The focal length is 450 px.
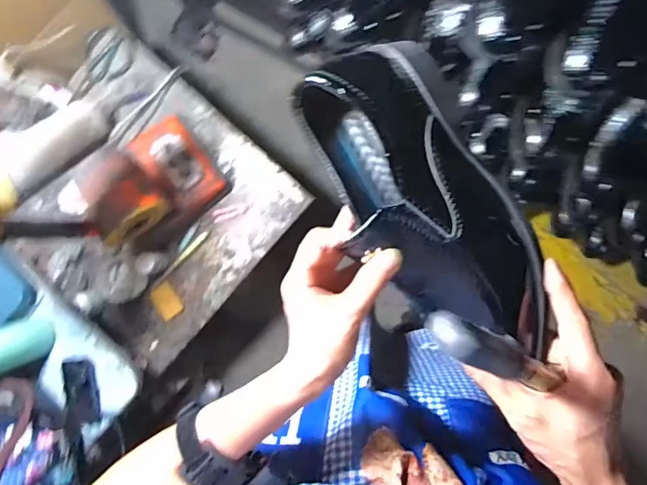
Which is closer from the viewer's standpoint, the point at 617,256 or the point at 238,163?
the point at 238,163

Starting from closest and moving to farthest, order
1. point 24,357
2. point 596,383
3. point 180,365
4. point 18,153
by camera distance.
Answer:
1. point 596,383
2. point 18,153
3. point 24,357
4. point 180,365

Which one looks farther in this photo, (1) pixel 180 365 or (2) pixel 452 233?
(1) pixel 180 365

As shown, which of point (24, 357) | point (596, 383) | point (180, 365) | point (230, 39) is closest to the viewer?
point (596, 383)

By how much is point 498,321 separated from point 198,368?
0.821 metres

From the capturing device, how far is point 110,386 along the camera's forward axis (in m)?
0.758

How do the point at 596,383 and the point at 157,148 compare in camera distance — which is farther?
the point at 157,148

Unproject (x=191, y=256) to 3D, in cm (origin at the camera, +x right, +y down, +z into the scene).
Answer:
(-28.0, 3.0, 92.4)

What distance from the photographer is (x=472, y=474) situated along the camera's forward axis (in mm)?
443

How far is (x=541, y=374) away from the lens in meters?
0.313

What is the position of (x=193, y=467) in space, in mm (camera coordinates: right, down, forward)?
(-98, 167, 334)

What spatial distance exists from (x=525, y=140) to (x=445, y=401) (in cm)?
39.1

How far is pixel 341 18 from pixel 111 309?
0.722 meters

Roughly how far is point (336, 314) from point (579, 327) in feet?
0.499

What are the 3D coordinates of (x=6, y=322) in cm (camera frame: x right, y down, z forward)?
(-54.3, 13.6, 72.1)

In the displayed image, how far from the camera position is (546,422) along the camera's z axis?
1.017 ft

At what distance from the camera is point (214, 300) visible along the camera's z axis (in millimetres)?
944

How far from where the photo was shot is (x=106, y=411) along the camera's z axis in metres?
0.752

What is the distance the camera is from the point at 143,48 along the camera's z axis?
2.963 feet

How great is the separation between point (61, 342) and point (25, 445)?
194mm

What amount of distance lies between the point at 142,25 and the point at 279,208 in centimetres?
69.2

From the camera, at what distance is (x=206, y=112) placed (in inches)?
35.66

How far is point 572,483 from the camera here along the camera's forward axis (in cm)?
31.7
